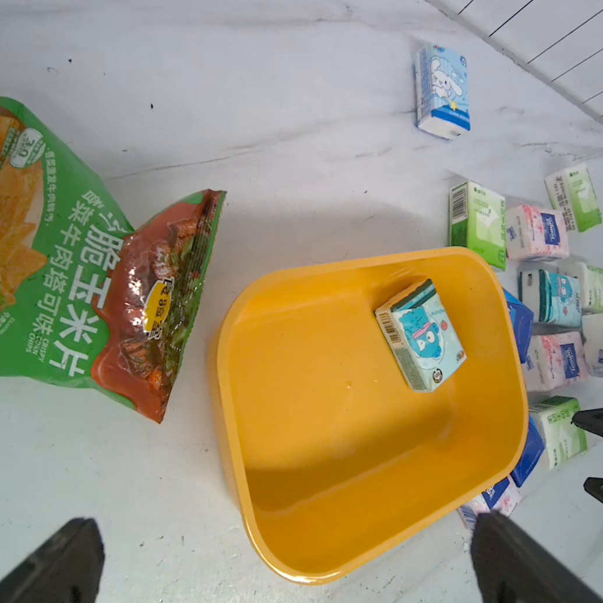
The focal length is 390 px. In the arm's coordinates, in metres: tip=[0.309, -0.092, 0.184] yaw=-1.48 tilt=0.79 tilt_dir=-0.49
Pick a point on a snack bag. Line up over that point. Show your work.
Snack bag: pixel (52, 296)
Spot straight below the gripper: (144, 441)
Gap right in the picture ~ -0.054 m
Gap up in the picture ~ 0.070 m
Picture right, in the arm's axes = (cos(yaw), sin(yaw)) = (cos(-1.48), sin(-1.48)) = (0.091, -0.996)
Picture up, in the arm's axes = (-sin(yaw), cos(yaw)) = (0.996, 0.091)
Move = gap right * picture right + gap up * picture up = -0.054 * (0.091, -0.996) + 0.070 * (0.996, 0.091) = (0.065, 0.060) m
Target = tip + move = (0.309, -0.092) + (0.065, 0.060) = (0.374, -0.032) m
Distance to move = sqrt(0.065**2 + 0.060**2) = 0.088 m
Lined up already (within 0.02 m)? 0.088 >= 0.02, so no
